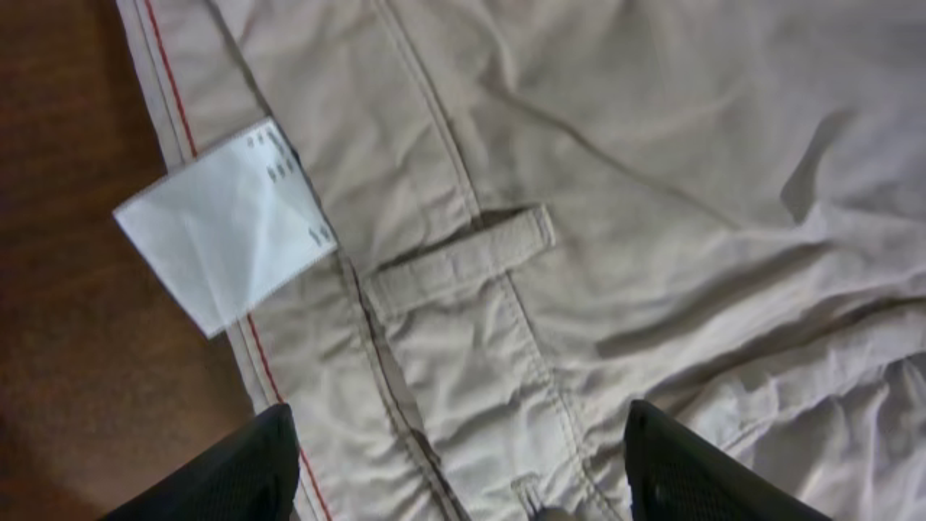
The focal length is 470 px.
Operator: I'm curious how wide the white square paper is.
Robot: 0.048 metres
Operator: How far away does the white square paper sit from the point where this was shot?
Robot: 0.130 metres
